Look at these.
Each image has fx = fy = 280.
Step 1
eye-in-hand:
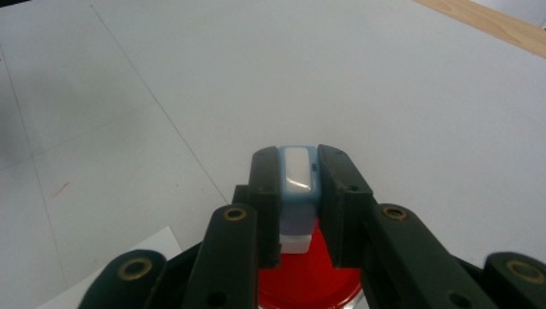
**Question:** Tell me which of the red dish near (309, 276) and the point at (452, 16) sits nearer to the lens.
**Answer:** The red dish near (309, 276)

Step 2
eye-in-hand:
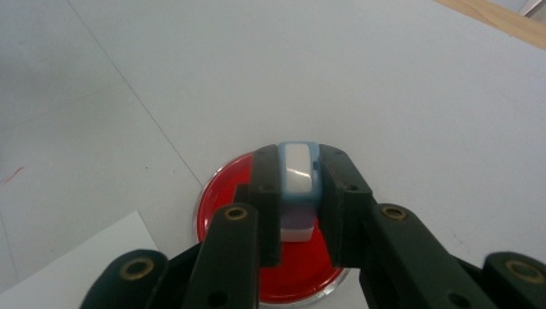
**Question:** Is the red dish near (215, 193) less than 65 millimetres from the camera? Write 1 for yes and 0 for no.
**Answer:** 0

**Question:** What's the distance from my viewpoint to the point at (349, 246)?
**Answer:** About 76 millimetres

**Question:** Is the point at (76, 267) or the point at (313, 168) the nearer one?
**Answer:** The point at (313, 168)

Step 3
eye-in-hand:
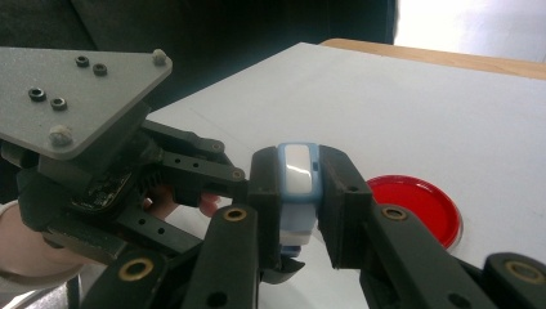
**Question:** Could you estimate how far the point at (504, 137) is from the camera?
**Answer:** About 266 millimetres

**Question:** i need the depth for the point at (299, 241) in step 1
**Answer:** About 106 millimetres

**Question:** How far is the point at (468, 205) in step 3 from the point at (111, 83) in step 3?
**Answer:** About 250 millimetres

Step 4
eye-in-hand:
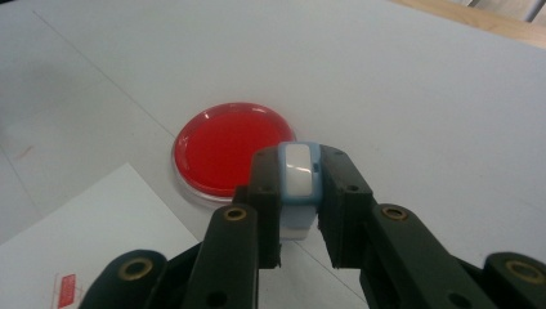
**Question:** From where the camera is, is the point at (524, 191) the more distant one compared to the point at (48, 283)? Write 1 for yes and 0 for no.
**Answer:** 1

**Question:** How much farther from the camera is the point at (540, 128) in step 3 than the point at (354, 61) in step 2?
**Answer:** 40 millimetres

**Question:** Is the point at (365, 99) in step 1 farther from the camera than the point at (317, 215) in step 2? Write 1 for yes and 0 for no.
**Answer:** 1

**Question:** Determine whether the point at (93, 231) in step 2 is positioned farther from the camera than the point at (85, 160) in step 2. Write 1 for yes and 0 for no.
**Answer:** 0

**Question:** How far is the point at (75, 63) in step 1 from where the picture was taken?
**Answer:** About 255 millimetres

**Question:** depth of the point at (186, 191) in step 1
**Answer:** About 176 millimetres

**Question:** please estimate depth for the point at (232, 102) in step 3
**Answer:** About 438 millimetres

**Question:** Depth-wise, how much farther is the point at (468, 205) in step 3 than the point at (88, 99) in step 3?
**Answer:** About 123 millimetres

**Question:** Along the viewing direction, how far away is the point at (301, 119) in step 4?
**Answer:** About 211 millimetres

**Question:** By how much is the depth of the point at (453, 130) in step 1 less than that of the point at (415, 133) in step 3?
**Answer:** 95 millimetres

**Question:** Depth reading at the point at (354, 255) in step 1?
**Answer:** About 76 millimetres

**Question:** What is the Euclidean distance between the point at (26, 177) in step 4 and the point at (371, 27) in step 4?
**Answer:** About 325 millimetres

